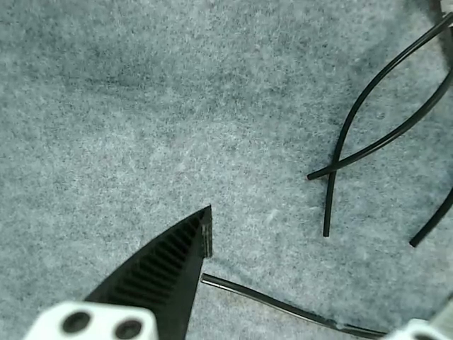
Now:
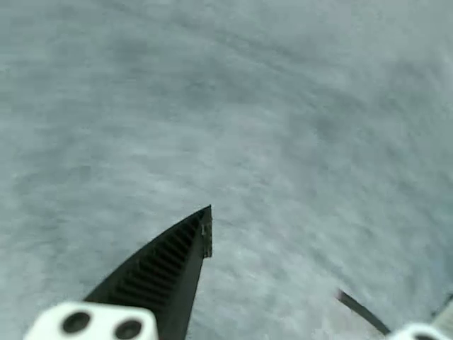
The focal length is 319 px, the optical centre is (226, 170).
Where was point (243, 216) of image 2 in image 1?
[124, 229]
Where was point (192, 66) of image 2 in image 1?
[43, 110]
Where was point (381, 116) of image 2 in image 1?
[212, 120]
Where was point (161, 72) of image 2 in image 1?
[18, 121]
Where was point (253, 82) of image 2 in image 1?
[98, 113]
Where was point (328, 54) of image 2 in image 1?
[153, 76]
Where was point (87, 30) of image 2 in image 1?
out of view
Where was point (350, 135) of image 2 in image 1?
[192, 141]
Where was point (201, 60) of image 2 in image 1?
[49, 104]
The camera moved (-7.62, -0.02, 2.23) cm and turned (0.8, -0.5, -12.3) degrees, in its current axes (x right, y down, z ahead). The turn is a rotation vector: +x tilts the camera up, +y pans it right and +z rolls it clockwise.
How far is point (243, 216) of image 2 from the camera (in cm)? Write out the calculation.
Same point in image 1: (124, 229)
Lens distortion: small
Without the rotation = (124, 229) rotated by (-0.8, 0.5, 12.3) degrees = (116, 211)
Parallax in x = 116 - 243 = -127 px
Pixels from centre = 116 - 226 = -110 px
Depth = (focal length * move right - pixels from centre * move ahead) / parallax = (319 * (-7.62) - (-110) * 2.23) / (-127) = (-2430.78 - (-245.3)) / (-127) = -2185.48 / (-127) = 17.2 cm
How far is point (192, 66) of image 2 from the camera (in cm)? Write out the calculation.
Same point in image 1: (43, 110)
Lens distortion: small
Without the rotation = (43, 110) rotated by (-0.8, 0.5, 12.3) degrees = (64, 78)
Parallax in x = 64 - 192 = -128 px
Pixels from centre = 64 - 226 = -162 px
Depth = (focal length * move right - pixels from centre * move ahead) / parallax = (319 * (-7.62) - (-162) * 2.23) / (-128) = (-2430.78 - (-361.26)) / (-128) = -2069.52 / (-128) = 16.2 cm
